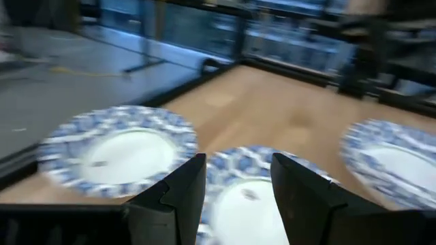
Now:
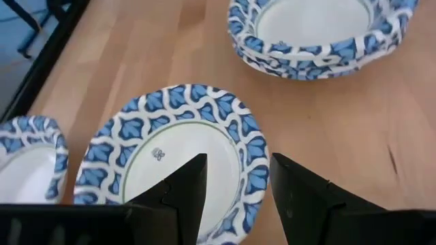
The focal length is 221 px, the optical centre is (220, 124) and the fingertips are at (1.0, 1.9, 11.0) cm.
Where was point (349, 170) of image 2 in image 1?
out of view
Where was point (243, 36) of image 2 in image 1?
[363, 153]
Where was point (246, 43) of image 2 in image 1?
[364, 159]
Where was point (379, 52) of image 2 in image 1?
out of view
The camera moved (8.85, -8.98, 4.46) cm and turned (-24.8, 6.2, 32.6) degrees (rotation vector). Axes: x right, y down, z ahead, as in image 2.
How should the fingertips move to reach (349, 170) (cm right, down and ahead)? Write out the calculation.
In image 1: out of view, so can't triangulate
Estimated depth ≈ 19.7 cm
Right of the camera ≈ 11.7 cm
Down from the camera ≈ 4.1 cm
Offset = (right, down, depth) - fingertips = (11.7, 4.1, 19.7) - (1.0, 1.9, 11.0) = (10.7, 2.2, 8.7) cm
Would closing now pinch that exact spot? no
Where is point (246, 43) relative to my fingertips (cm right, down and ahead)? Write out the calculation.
In image 1: (364, 159)
Lens distortion: small
With the camera's turn undone = (364, 159) rotated by (24.8, -6.2, -32.6) degrees = (314, -14)
Disparity in x = 314 - 246 = 68 px
Pixels from centre = 314 - 220 = 94 px
Depth = (focal length * move right - pixels from centre * move ahead) / disparity = (221 * 8.85 - 94 * 4.46) / 68 = (1955.85 - 419.24) / 68 = 1536.61 / 68 = 22.6 cm
Right of the camera = (x - centre x) * depth / focal length = (246 - 220) * 22.6 / 221 = 2.7 cm
Down from the camera = (y - centre y) * depth / focal length = (43 - 124) * 22.6 / 221 = -8.3 cm
Offset = (right, down, depth) - fingertips = (2.7, -8.3, 22.6) - (1.0, 1.9, 11.0) = (1.7, -10.2, 11.6) cm
Would closing now pinch that exact spot? no
